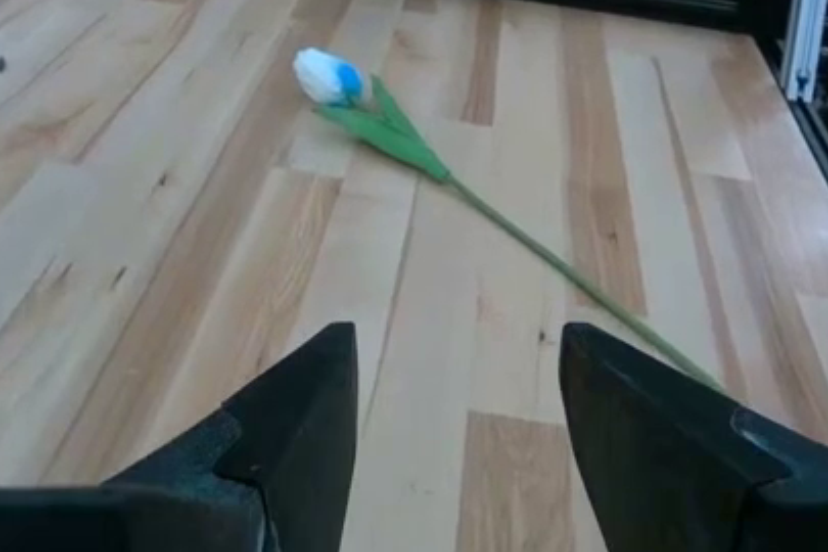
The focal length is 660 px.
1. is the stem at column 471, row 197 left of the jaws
no
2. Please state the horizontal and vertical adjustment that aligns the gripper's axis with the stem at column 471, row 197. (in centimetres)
3.2 centimetres to the right / 5.7 centimetres down.
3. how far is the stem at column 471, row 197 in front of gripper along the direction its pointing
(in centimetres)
Approx. 29.1 centimetres.
